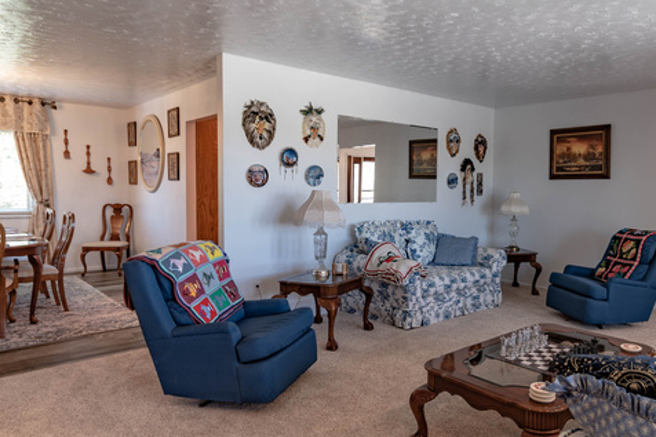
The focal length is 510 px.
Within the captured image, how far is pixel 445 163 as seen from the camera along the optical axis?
6468 mm

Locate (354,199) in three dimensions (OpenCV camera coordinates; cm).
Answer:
(37, -21, 574)

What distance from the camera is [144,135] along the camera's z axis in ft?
25.0

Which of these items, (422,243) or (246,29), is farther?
(422,243)

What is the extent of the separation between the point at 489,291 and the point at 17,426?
404 centimetres

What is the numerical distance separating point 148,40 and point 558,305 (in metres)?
4.34

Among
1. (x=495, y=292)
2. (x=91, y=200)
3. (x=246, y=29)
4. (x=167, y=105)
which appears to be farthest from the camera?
(x=91, y=200)

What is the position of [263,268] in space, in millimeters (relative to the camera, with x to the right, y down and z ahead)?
(-541, 478, 5111)

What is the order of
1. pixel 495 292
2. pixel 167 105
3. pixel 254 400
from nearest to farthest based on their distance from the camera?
1. pixel 254 400
2. pixel 495 292
3. pixel 167 105

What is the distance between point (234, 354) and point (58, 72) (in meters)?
4.20

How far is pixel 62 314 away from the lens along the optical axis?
5.44 metres

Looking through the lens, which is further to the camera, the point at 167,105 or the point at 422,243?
the point at 167,105

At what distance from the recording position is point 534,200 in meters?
6.49

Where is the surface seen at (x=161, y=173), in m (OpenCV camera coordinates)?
(-2.01, -0.58, 7.05)

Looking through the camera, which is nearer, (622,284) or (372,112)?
(622,284)

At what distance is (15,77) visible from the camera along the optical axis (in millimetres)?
6230

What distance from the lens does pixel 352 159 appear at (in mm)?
5646

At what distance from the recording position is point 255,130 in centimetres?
490

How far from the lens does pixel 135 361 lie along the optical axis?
13.2 ft

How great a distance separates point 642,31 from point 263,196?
3.47 meters

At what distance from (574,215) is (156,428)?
5176 mm

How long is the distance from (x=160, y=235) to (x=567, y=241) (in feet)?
17.3

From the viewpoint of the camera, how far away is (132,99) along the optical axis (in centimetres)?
744
